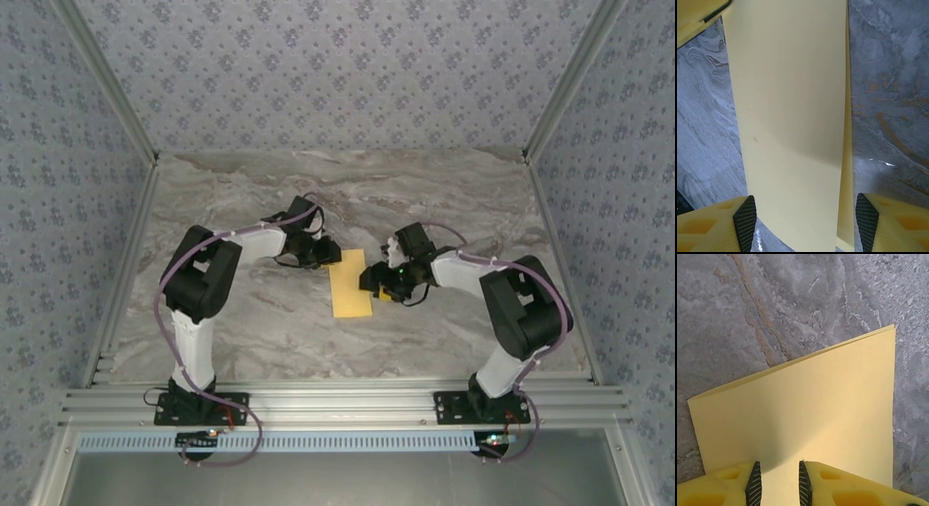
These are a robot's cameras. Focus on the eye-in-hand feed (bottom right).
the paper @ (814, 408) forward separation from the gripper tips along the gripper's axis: 1.9cm
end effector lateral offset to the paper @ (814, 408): 1.3cm to the right
